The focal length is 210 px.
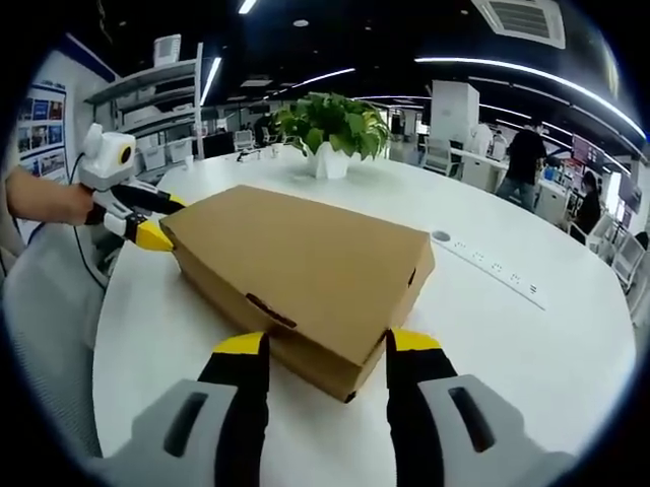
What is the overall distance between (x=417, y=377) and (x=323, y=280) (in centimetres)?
8.4

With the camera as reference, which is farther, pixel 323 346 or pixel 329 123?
pixel 329 123

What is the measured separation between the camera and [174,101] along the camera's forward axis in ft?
8.060

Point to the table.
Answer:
(569, 335)

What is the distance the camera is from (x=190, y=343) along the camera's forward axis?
174mm

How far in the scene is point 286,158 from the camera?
3.543ft

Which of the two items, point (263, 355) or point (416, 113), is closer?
point (263, 355)

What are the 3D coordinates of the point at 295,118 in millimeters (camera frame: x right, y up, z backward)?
(-98, 386, -596)

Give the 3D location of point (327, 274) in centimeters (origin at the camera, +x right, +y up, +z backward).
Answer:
(0.1, -2.2, -13.6)

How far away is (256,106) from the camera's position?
544.2cm

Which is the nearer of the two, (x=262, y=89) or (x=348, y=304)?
(x=348, y=304)

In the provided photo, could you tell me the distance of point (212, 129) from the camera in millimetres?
5125

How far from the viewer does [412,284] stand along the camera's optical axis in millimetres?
138

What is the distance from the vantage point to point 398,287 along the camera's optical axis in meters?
0.125

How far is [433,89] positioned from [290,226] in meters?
6.003

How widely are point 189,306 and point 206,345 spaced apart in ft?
0.223

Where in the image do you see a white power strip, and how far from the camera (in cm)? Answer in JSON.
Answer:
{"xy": [493, 266], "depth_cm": 28.5}

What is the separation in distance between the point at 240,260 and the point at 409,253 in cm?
12.7

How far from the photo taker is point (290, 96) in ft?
18.334
